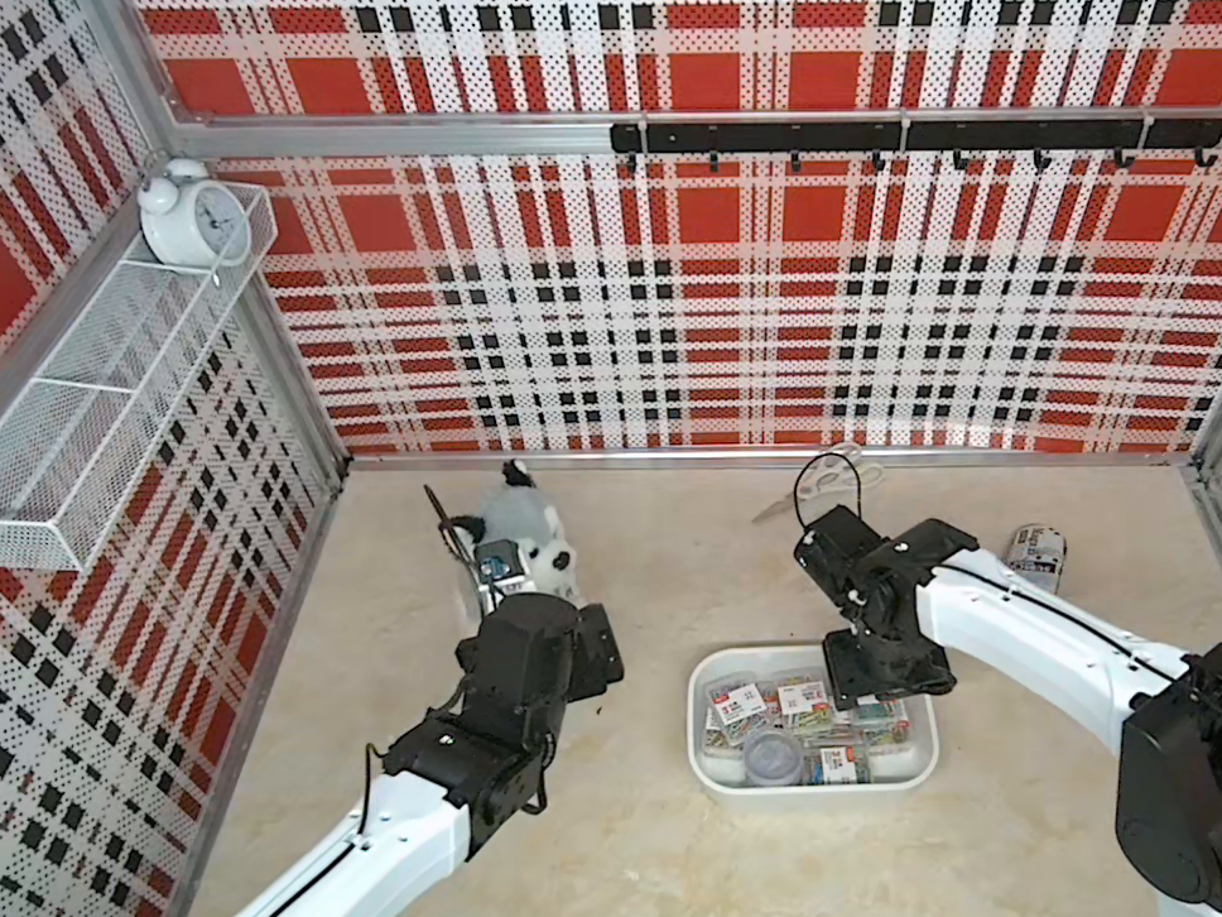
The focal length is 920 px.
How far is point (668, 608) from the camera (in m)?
1.084
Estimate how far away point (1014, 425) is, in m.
1.273
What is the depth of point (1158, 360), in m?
1.175
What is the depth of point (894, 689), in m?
0.814
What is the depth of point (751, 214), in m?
1.015
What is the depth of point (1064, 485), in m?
1.212
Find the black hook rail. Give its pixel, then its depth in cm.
(872, 138), 90.4 cm
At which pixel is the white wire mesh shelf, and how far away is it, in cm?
(48, 491), 69.5 cm
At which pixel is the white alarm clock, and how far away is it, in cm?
(187, 220), 81.1 cm
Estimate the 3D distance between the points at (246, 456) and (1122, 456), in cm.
112.1
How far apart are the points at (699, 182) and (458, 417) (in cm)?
47.3
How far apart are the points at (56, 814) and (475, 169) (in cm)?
71.0
